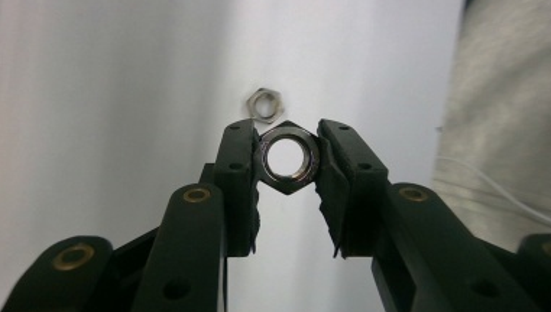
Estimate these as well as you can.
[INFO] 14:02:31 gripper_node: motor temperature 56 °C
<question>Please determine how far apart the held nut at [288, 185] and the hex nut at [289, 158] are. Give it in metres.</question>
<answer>0.109 metres.</answer>
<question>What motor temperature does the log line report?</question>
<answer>56 °C</answer>
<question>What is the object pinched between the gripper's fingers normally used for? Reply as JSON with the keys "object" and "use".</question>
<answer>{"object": "hex nut", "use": "threading onto a bolt to fasten parts together"}</answer>
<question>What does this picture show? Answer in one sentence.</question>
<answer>It shows a black gripper holding a metal hex nut over a pale surface where another nut is lying.</answer>
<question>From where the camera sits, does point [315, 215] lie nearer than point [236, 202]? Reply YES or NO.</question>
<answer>NO.</answer>
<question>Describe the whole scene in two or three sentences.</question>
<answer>A black two-fingered gripper holds a metal hex nut between its fingertips above a smooth, pale surface. A second hex nut lies on the surface just beyond it. To the right, past the edge of the surface, there is a blurry greyish area with a thin white cable.</answer>
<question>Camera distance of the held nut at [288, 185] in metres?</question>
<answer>0.102 metres.</answer>
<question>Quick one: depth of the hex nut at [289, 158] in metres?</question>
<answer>0.211 metres.</answer>
